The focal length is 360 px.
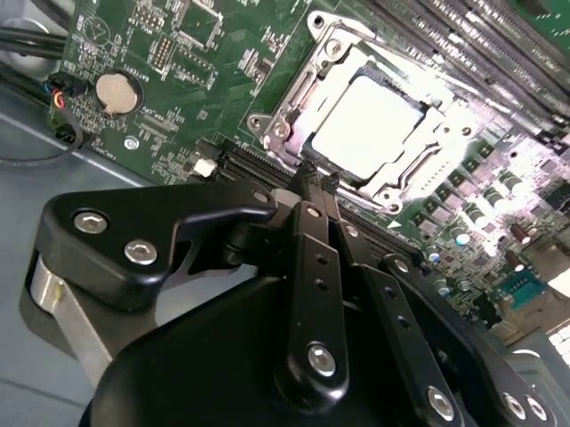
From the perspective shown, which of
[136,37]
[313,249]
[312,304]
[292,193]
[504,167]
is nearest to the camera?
[312,304]

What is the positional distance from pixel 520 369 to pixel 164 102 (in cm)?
24.6

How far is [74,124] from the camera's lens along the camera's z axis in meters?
0.171

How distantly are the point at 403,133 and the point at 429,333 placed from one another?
0.359 feet

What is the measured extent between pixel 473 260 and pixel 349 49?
0.514ft

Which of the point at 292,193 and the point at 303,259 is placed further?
the point at 292,193

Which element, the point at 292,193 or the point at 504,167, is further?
the point at 504,167

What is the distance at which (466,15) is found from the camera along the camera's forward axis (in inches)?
5.99

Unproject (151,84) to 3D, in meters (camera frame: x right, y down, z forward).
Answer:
(-0.066, -0.064, 0.175)

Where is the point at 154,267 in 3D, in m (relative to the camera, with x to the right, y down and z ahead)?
(-0.026, 0.011, 0.071)

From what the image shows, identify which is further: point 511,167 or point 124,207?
point 511,167

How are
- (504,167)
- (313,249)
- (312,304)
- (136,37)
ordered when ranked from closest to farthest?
(312,304), (313,249), (136,37), (504,167)

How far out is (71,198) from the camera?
7.6 centimetres

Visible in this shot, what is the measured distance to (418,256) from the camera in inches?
8.58

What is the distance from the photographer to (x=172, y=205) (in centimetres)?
9.0

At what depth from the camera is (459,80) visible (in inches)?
6.62

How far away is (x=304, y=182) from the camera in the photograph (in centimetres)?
14.5

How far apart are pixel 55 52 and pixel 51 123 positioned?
0.036 meters

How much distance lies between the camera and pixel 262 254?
0.112 metres

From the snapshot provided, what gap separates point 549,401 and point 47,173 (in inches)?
10.99

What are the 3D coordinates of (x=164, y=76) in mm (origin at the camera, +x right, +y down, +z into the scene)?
(-59, -67, 173)

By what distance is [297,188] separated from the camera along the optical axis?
0.147m
